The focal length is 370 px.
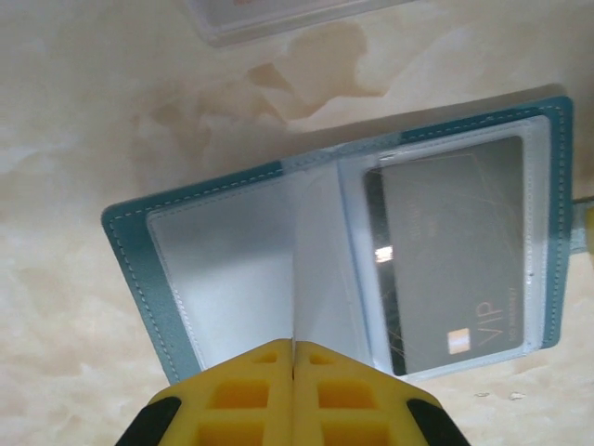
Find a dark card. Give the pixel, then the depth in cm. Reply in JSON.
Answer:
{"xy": [456, 256], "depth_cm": 13.4}

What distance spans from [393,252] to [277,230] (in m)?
0.043

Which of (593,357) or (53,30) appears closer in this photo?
(53,30)

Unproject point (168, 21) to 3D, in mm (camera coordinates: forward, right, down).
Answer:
(117, -39, -66)

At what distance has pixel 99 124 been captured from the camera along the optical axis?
12.7 cm

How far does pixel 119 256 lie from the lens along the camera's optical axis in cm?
13.6

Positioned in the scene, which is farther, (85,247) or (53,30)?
(85,247)

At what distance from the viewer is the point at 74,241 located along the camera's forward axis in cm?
14.1

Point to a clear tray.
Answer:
(278,19)

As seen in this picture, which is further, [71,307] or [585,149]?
[71,307]

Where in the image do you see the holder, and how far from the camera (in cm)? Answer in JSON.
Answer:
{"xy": [130, 243], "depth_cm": 13.5}

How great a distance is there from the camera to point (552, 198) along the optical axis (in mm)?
130

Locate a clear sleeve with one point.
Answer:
[316, 251]

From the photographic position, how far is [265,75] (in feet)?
0.401

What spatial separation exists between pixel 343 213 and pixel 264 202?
1.12 inches

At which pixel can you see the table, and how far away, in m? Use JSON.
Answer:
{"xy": [74, 111], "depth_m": 0.126}

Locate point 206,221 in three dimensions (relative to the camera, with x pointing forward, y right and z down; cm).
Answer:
(13.1, -3.0, -0.2)

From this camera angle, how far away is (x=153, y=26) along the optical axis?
0.384 ft

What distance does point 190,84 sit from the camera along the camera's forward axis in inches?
4.84

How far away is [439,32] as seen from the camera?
0.118 m

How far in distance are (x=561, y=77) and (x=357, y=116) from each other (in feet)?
0.229

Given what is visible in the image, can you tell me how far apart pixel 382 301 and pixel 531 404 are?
100 millimetres
